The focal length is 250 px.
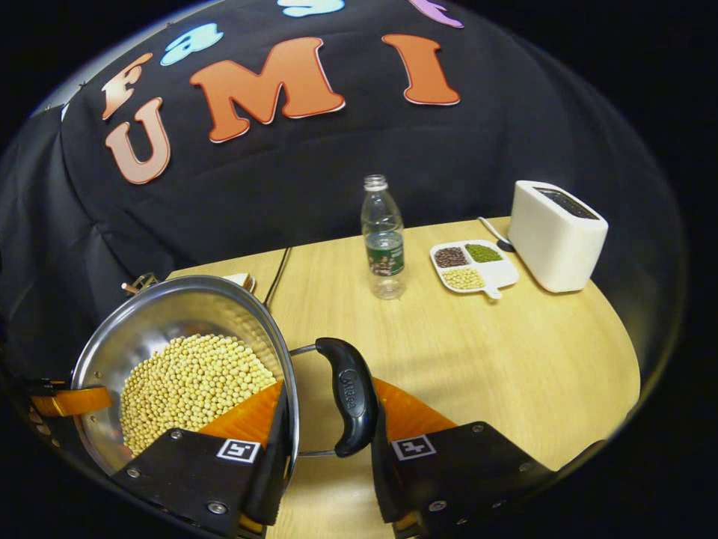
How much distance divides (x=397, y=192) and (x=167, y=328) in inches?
25.13

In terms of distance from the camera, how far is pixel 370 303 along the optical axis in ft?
1.385

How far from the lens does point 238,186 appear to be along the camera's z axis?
0.576m

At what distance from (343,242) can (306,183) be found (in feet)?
0.697

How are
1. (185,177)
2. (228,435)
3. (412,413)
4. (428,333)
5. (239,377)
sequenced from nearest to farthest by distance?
(228,435) → (412,413) → (239,377) → (428,333) → (185,177)

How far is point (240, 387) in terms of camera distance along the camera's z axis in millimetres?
169

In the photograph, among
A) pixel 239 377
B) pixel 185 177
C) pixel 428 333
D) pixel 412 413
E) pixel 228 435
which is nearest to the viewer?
pixel 228 435

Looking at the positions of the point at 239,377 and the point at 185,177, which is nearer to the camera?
the point at 239,377

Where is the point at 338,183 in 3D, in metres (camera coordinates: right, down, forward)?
(-0.050, -0.267, 0.615)

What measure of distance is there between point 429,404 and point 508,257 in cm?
38.3

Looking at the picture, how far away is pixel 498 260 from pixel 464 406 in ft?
1.061

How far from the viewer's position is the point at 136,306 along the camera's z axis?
0.177m

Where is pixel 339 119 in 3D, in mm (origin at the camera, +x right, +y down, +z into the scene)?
(-32, -428, 494)

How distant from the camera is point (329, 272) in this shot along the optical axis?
51.7 cm

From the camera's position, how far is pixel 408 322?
37.3cm

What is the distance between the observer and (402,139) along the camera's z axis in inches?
21.37

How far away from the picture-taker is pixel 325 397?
0.274 metres

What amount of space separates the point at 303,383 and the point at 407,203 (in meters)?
0.588

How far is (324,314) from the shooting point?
1.367 ft

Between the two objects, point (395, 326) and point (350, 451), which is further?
point (395, 326)

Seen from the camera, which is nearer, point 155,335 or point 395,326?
point 155,335

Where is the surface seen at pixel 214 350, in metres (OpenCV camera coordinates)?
(-0.145, 0.095, 0.199)

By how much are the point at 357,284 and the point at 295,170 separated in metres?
0.386
